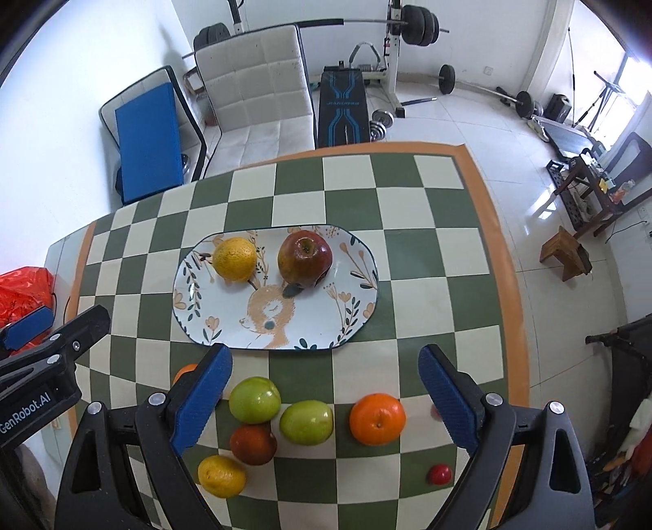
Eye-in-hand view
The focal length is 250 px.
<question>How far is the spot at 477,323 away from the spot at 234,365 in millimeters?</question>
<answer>327 mm</answer>
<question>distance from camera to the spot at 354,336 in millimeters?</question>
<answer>299 mm</answer>
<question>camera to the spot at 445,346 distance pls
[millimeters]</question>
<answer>284 mm</answer>
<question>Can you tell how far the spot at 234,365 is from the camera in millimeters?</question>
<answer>298 mm</answer>
